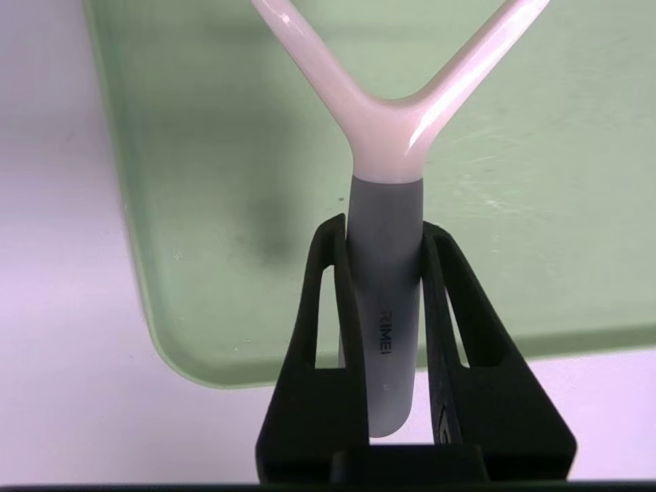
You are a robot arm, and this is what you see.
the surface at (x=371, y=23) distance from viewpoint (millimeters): 175
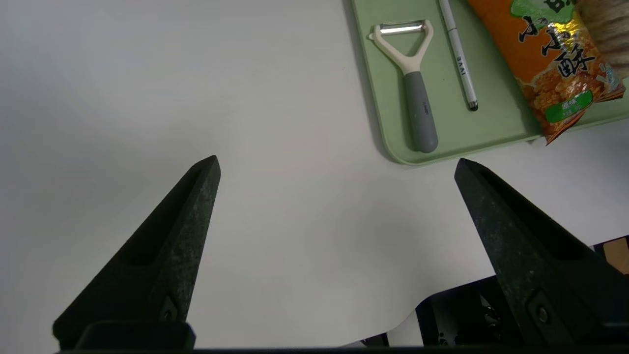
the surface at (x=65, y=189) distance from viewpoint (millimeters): 294
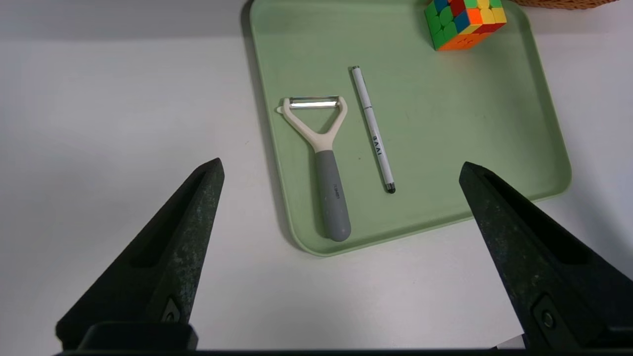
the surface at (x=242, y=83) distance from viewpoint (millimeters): 307
